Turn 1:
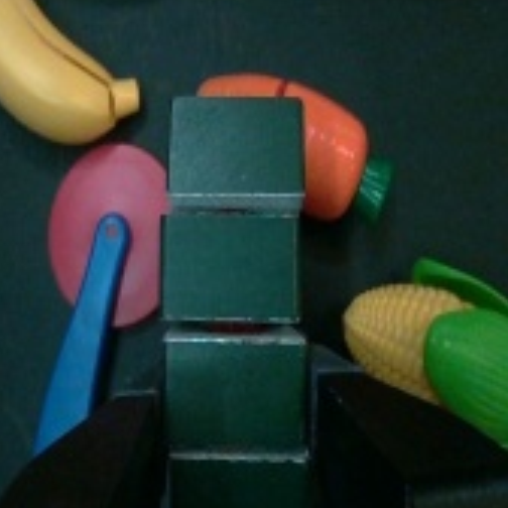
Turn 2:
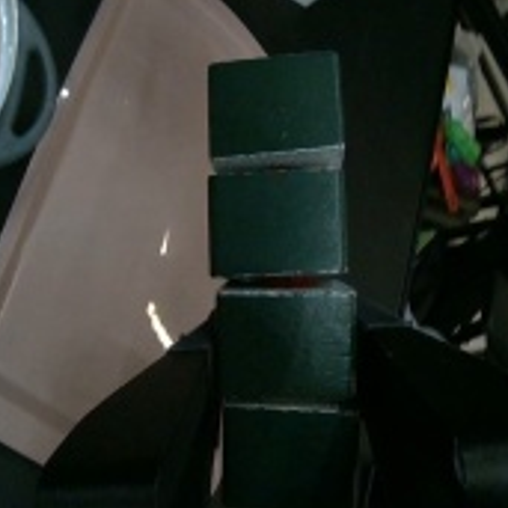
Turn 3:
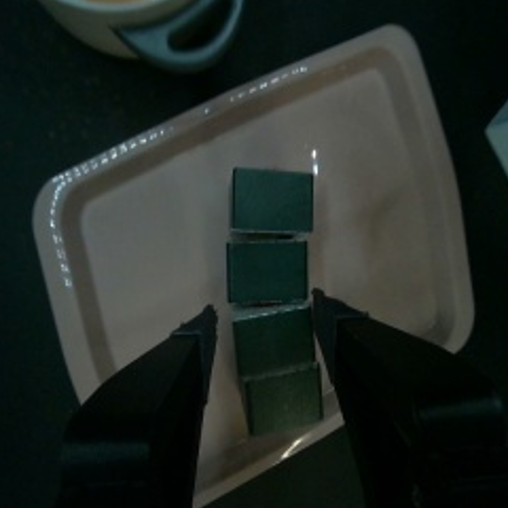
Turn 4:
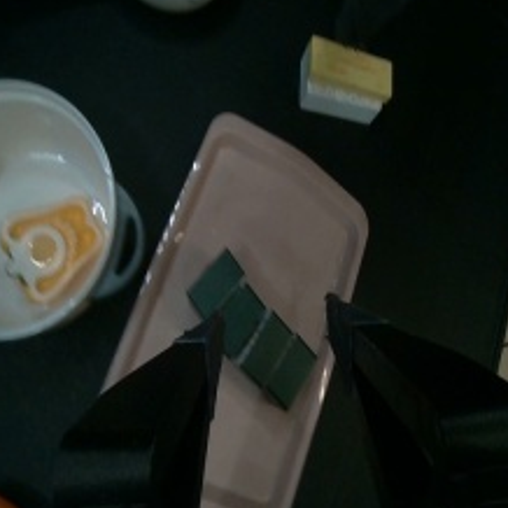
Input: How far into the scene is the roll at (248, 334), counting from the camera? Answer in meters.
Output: 0.25
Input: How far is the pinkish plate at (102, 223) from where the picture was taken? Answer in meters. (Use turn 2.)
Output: 0.25
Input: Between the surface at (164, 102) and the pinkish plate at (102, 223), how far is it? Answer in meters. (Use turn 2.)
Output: 0.07
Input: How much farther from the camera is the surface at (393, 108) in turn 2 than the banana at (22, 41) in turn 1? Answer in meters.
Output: 0.23
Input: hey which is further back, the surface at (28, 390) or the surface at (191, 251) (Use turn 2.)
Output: surface at (191, 251)
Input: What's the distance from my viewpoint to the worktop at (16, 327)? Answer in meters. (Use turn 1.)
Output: 0.20
